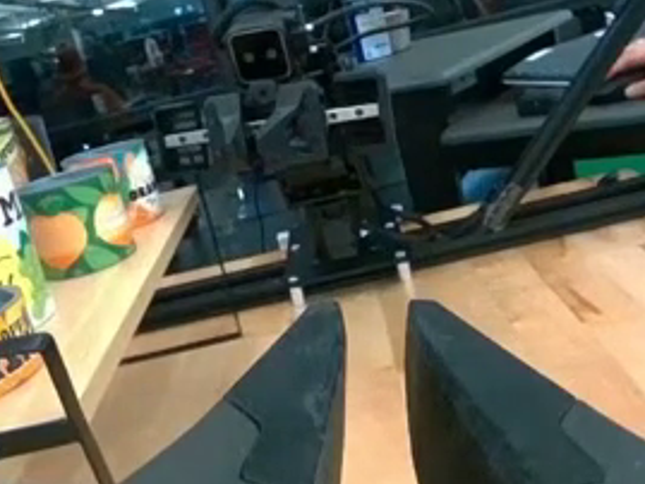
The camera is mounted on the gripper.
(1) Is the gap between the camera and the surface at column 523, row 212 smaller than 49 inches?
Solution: Yes.
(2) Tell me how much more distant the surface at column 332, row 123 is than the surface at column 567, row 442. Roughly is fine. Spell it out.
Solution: Twenty-one inches.
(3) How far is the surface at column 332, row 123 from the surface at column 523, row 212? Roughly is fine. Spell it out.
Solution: Eleven inches.
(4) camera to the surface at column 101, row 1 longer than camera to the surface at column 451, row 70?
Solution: Yes.
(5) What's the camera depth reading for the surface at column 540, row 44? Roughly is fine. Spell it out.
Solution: Fifty-three inches.
